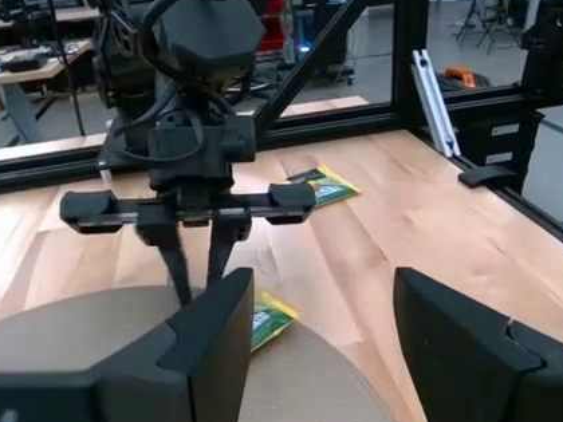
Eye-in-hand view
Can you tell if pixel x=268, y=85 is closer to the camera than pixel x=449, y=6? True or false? true
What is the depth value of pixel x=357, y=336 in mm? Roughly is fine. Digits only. 295
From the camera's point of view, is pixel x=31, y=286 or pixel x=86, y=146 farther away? pixel x=86, y=146
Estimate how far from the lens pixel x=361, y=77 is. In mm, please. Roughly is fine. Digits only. 3580
